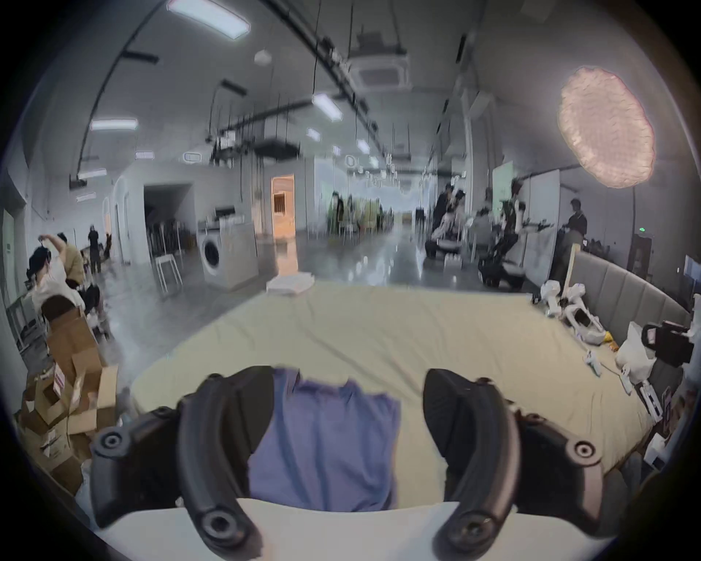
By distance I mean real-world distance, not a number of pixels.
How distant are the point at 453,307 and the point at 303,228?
271.40 inches

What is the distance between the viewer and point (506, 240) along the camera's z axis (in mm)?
2308

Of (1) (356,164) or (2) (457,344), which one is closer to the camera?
(2) (457,344)

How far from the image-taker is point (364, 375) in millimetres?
541

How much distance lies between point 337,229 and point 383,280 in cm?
437.3

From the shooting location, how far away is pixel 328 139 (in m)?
6.307

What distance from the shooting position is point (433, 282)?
278.4cm

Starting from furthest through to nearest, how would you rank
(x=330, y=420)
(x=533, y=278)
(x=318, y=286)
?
(x=533, y=278) > (x=318, y=286) > (x=330, y=420)

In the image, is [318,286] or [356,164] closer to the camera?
[318,286]

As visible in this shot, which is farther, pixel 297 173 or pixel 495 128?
pixel 297 173

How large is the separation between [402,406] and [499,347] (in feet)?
1.509

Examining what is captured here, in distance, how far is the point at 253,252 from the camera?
8.407 feet

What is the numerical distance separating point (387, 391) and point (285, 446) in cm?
28.2

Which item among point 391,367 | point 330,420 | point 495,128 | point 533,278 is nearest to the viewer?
point 330,420

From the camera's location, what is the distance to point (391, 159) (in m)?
6.615

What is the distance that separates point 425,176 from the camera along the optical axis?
254.75 inches

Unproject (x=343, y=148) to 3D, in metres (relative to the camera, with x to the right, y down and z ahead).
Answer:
(-0.260, -4.832, 6.542)

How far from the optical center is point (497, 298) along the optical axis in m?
1.017

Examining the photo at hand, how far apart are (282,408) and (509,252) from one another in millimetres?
4667

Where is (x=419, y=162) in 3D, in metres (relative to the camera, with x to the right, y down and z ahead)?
(2.458, -4.256, 6.368)

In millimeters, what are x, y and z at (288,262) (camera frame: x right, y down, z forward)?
(-1220, -376, 3908)

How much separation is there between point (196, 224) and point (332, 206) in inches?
182.18

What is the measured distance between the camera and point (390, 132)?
6.249 m
